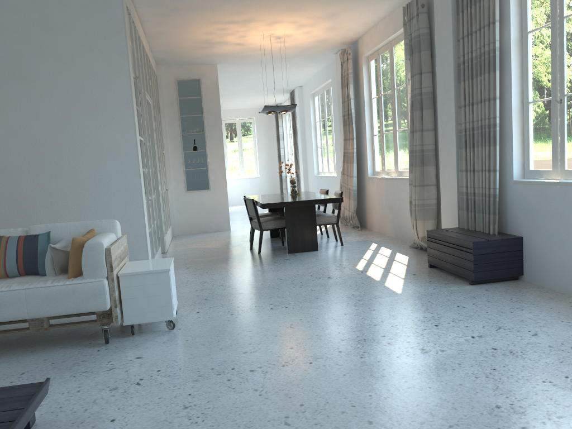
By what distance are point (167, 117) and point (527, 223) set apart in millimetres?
7003

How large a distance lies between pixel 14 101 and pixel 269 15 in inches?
137

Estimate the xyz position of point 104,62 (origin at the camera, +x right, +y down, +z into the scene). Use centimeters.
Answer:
(-180, -157, 492)

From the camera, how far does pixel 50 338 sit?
12.5 ft

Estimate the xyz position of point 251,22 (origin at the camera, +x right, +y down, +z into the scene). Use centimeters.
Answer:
(-48, -278, 694)

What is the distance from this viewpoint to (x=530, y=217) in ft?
14.4

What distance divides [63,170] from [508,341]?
4.25 m

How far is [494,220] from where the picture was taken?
15.6 ft

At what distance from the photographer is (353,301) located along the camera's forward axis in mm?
4257

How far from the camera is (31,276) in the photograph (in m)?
3.85

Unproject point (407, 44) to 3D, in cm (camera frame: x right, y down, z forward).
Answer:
(152, -220, 619)

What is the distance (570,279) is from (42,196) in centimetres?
486

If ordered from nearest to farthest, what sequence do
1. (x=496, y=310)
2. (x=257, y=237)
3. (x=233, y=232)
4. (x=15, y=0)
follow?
(x=496, y=310)
(x=15, y=0)
(x=257, y=237)
(x=233, y=232)

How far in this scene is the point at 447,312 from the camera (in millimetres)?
3781

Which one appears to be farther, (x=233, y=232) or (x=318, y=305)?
(x=233, y=232)

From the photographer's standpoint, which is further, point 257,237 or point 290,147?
point 290,147

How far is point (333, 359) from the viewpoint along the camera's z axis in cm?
303

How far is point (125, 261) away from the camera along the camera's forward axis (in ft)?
13.5

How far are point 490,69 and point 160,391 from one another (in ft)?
13.1

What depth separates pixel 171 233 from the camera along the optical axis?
29.9ft

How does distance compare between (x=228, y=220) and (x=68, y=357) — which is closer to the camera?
(x=68, y=357)

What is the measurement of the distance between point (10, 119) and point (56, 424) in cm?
346

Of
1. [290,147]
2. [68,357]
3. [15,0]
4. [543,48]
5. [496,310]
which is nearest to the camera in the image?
[68,357]
